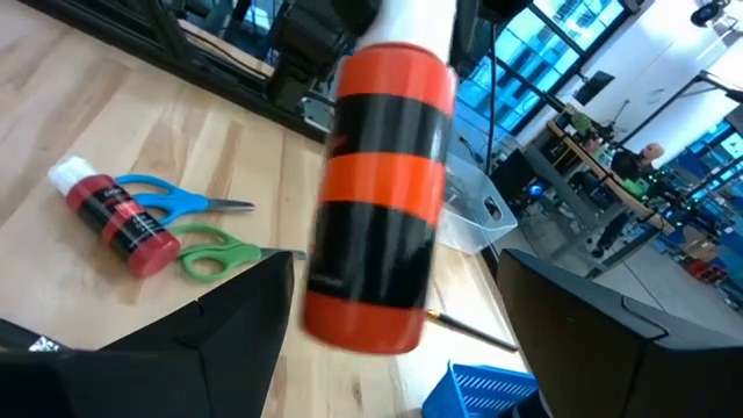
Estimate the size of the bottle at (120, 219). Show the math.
True size ≈ 10.2 cm
Edges: (64, 160), (164, 266)
Size in the image = √((164 - 64)² + (266 - 160)²) = 146 px
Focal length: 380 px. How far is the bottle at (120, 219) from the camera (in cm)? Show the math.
Distance = focal length × true size / size in the image = 380 × 10.2 / 146 = 26.5 cm
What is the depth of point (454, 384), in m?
0.289
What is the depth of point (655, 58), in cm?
369.5
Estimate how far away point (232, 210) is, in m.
0.363
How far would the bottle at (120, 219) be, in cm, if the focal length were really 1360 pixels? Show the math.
Distance = focal length × true size / size in the image = 1360 × 10.2 / 146 = 95.0 cm
